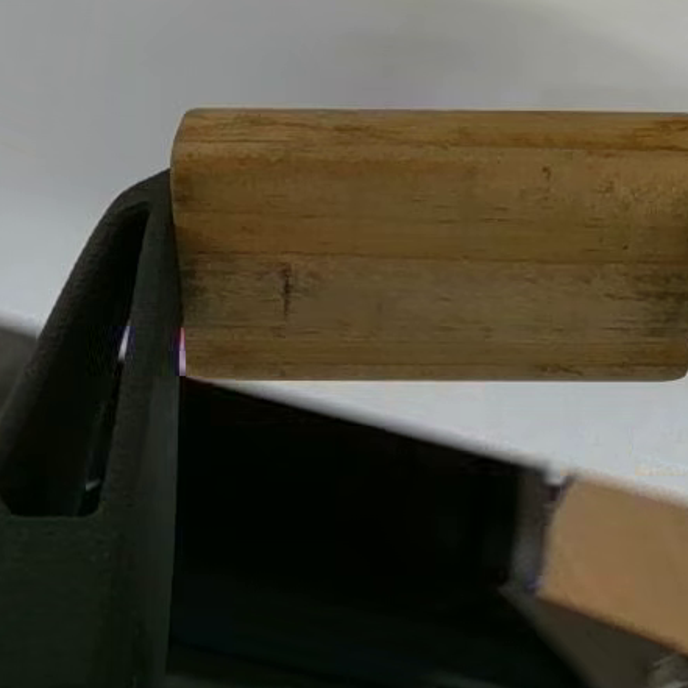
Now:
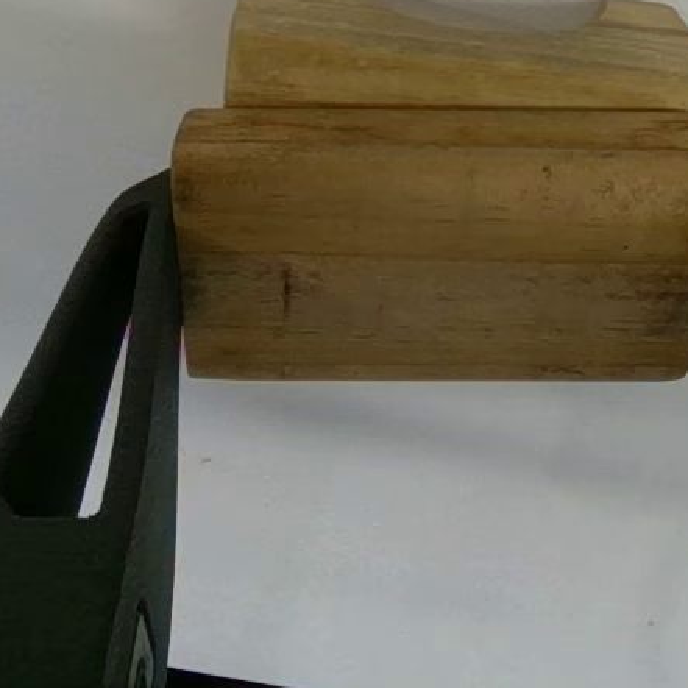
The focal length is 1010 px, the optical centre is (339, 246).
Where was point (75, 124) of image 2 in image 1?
out of view
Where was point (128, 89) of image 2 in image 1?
out of view
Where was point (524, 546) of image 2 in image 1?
hidden
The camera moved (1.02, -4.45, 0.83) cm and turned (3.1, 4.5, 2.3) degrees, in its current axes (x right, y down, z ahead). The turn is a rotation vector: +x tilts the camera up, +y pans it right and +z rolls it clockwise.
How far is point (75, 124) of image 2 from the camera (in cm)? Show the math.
In image 1: out of view, so can't triangulate
Depth by eye ≈ 16.1 cm
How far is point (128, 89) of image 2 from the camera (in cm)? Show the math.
In image 1: out of view, so can't triangulate
Depth by eye ≈ 15.9 cm
